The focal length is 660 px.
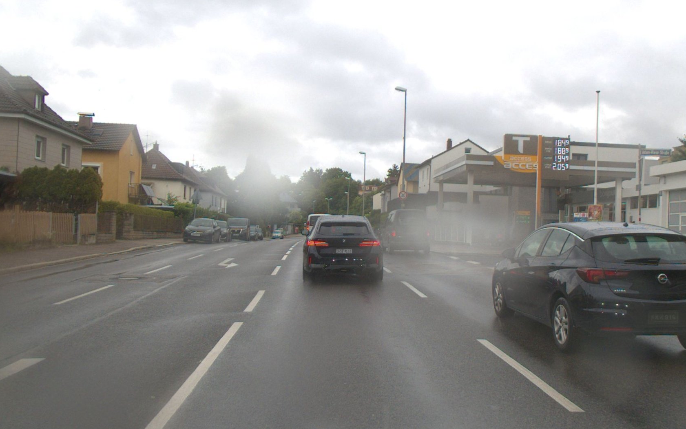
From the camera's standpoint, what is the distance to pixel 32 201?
3012cm

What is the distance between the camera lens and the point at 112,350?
7.58 m

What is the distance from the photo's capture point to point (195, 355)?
723cm

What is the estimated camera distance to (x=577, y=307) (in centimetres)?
717

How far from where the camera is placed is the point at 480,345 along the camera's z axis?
7665 mm

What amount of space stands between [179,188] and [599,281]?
76.2 meters

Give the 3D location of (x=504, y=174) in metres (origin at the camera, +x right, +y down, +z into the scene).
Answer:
(10.91, -2.58, 44.09)

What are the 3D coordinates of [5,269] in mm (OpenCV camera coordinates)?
(-8540, 1331, 17001)

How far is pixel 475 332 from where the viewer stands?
8664 mm

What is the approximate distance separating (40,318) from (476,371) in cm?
666

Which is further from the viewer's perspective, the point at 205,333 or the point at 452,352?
the point at 205,333

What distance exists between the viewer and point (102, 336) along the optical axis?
8.42m

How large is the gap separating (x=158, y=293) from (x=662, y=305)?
952 cm

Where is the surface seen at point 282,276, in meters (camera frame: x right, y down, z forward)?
(-1.52, 1.49, 16.80)

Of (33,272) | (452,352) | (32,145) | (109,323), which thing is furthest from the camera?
(32,145)

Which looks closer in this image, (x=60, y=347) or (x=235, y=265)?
(x=60, y=347)

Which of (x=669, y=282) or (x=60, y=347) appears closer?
(x=669, y=282)

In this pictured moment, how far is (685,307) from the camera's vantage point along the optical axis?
6482 millimetres

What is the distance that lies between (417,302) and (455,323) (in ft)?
7.92

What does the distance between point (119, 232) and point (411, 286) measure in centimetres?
2543

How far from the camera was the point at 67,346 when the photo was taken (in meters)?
7.87

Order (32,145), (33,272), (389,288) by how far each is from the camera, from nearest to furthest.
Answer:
(389,288) < (33,272) < (32,145)

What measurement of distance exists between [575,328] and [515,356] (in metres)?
0.71
